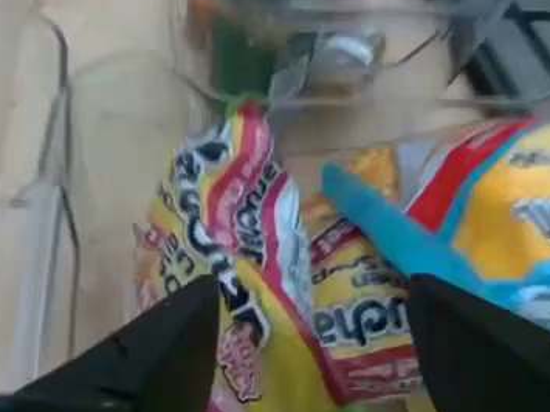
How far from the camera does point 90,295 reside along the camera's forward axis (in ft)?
0.761

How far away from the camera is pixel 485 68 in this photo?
0.349 metres

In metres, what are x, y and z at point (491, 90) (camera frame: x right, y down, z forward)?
(0.146, -0.078, 0.340)

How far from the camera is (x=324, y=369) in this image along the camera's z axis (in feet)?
0.416

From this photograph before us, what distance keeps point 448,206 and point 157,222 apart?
8.9cm

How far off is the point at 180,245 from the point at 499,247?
87 mm

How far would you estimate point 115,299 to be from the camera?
0.232 m

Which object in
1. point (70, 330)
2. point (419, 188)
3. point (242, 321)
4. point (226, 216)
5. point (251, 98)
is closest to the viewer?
point (242, 321)

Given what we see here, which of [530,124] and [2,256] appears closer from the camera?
[530,124]

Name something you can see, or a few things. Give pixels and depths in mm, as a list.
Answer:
- yellow ramen packet [237,260]: 134 mm

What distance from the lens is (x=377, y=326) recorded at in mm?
171

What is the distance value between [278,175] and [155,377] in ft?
0.350

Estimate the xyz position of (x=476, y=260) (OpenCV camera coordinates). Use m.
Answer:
(0.055, 0.015, 0.137)

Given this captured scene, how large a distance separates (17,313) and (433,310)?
19.7cm

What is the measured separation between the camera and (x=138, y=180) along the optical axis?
27.3 centimetres

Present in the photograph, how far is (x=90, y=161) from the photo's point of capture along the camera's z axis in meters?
0.276

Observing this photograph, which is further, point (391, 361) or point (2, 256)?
point (2, 256)

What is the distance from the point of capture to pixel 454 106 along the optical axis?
343mm
